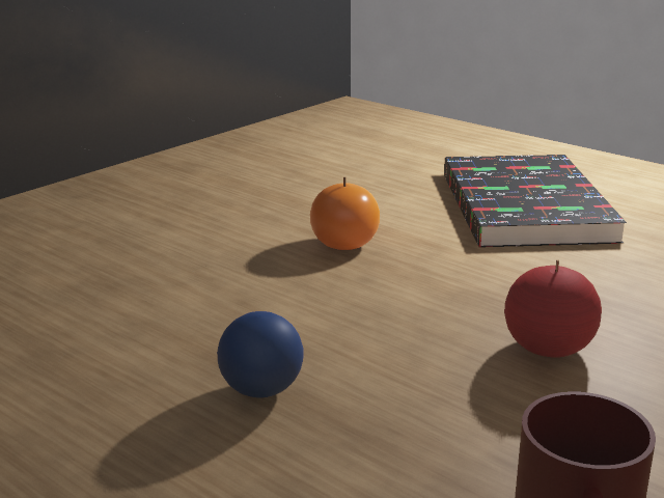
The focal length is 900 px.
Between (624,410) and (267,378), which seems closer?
(624,410)

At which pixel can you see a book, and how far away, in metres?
[530, 201], 1.018 metres

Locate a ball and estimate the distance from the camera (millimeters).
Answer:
(259, 354), 668 millimeters

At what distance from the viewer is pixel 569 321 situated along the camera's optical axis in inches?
28.09

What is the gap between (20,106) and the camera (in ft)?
3.585

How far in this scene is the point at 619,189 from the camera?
44.24 inches

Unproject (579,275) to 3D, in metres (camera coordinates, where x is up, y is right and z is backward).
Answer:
(-0.022, 0.205, -0.739)

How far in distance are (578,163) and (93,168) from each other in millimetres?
651

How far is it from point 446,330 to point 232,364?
21.7cm

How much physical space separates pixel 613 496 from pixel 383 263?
18.61 inches

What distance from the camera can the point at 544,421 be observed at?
1.781ft

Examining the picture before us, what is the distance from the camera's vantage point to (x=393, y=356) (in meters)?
0.760

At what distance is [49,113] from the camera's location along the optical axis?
44.29 inches

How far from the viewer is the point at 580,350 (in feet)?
2.421

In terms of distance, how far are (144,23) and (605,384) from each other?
78.4 centimetres

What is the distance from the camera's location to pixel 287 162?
4.028 ft

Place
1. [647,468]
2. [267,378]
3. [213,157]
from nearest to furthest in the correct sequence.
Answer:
[647,468] → [267,378] → [213,157]

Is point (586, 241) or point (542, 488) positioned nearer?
point (542, 488)

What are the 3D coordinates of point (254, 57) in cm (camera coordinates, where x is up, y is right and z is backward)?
(28.9, -11.7, -136.3)
